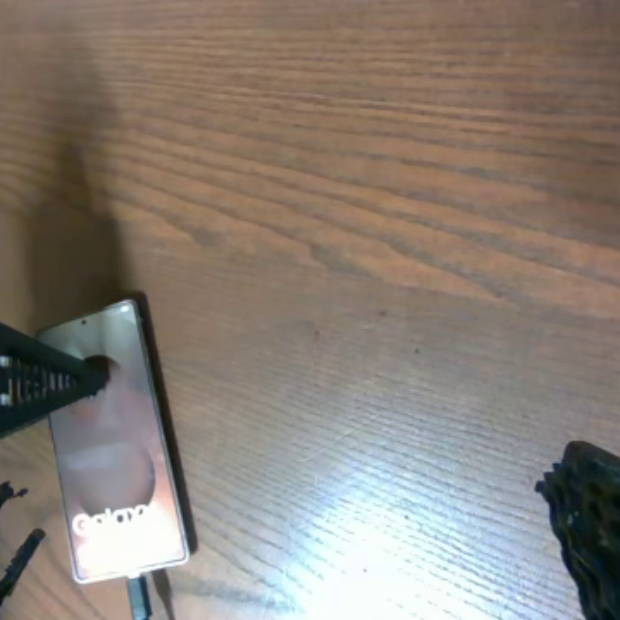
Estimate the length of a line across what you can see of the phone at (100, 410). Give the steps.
True size ~ 16.5 cm
Edges: (81, 318), (134, 575)
Size in pixels = sqrt((134 - 81)**2 + (575 - 318)**2) = 262 px
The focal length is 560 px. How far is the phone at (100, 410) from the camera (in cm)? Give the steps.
Depth = focal length * true size / size in pixels = 560 * 16.5 / 262 = 35.3 cm
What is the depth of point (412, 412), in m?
0.275
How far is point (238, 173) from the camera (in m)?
0.336
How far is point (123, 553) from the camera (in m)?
0.345
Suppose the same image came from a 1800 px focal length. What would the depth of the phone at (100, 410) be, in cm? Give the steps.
Depth = focal length * true size / size in pixels = 1800 * 16.5 / 262 = 113.4 cm
